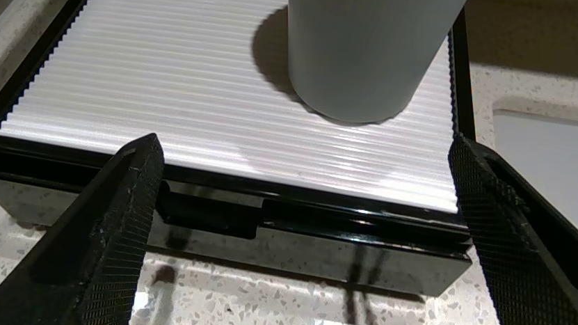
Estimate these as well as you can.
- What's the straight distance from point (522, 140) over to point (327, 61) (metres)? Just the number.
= 0.213
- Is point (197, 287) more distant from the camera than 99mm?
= yes
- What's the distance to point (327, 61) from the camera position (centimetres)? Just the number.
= 17.6
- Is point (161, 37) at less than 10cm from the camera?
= no
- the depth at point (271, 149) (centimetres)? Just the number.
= 18.6
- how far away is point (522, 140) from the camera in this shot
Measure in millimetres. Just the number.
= 325
